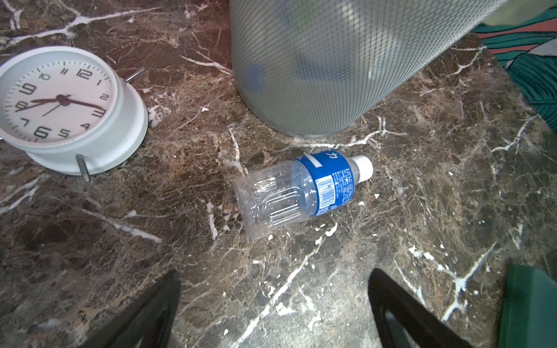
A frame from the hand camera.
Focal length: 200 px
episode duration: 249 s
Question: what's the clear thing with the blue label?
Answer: It's a plastic bottle with a white cap, lying on its side.

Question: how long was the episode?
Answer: The episode lasted 249 s.

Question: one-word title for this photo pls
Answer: Tabletop

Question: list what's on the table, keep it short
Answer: Clock, plastic bottle, mesh bin, green objects at the edge

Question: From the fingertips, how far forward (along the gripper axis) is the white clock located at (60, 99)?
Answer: approx. 13 cm

